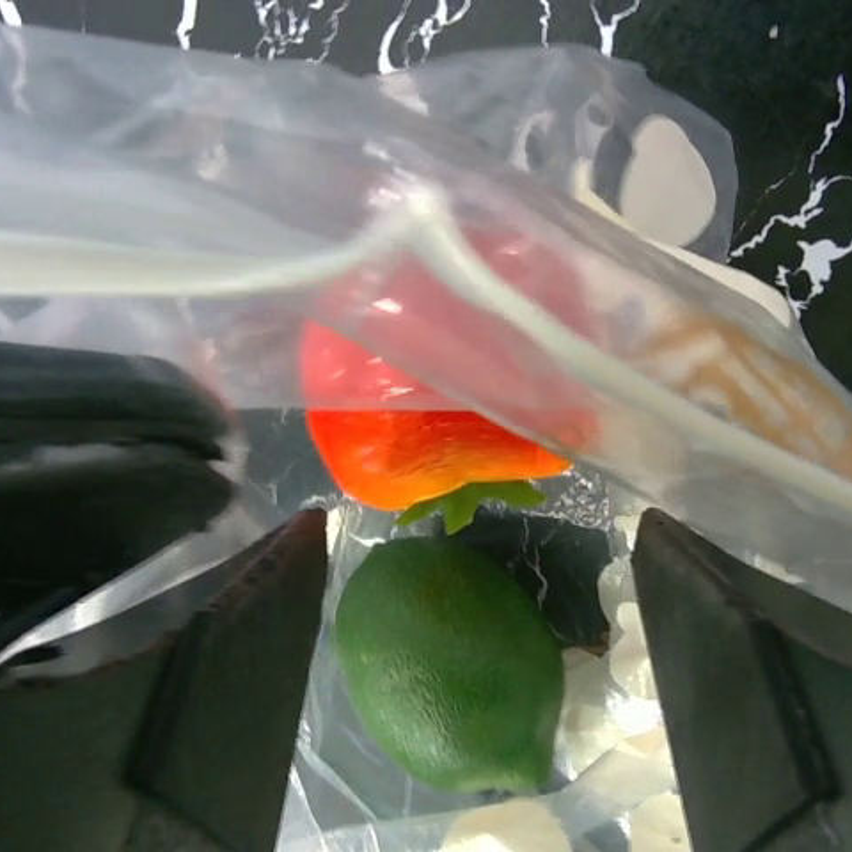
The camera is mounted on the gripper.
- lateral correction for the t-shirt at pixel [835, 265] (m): T-shirt not visible
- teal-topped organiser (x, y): No teal-topped organiser in this image
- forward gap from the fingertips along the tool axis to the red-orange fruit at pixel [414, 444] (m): 0.015
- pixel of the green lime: [449, 666]
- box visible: No
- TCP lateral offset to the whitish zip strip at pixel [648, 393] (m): right: 0.040
